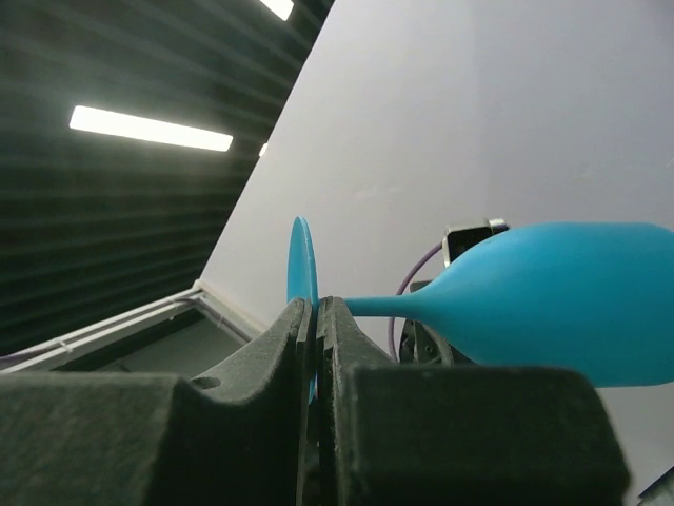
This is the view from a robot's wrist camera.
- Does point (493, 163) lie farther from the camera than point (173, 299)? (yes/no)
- no
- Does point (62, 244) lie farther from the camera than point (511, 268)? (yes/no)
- yes
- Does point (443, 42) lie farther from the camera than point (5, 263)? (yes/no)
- no
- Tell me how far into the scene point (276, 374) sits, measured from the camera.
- 77 mm
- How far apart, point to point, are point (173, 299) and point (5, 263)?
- 1594 mm
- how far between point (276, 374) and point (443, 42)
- 737 mm
